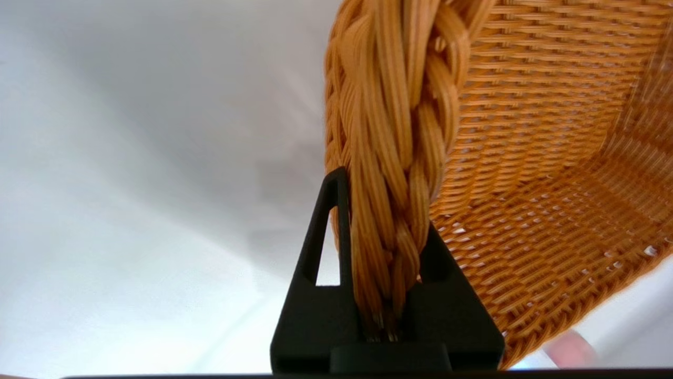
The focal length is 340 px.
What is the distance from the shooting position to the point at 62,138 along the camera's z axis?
0.501 feet

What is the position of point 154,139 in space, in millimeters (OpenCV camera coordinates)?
(-94, -28, 170)

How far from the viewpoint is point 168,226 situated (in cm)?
19.8

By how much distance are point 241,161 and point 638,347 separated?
938 mm

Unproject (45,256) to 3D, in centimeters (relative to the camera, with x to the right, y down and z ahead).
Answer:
(-15.6, 3.3, 17.7)

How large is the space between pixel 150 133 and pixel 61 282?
103mm

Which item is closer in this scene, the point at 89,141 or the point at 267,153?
the point at 89,141

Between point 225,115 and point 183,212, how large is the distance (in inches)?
2.51

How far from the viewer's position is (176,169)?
0.600 ft

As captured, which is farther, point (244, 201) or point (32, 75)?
point (244, 201)

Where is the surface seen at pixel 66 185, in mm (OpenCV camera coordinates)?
(-134, -4, 163)

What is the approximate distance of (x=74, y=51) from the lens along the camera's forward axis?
5.47 inches

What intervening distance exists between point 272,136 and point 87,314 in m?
0.16

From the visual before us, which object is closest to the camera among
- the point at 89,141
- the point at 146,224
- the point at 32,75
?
the point at 32,75

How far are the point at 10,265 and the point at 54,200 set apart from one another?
4.4 cm

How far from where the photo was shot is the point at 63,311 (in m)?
0.20

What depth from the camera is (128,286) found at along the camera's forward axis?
20.7 cm

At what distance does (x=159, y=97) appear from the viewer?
16.1cm

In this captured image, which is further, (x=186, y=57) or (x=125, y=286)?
(x=125, y=286)

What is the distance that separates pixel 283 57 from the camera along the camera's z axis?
0.18 m

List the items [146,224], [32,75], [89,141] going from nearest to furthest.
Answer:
[32,75] → [89,141] → [146,224]

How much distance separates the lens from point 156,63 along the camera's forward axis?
0.15 meters

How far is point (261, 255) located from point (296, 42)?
0.14m
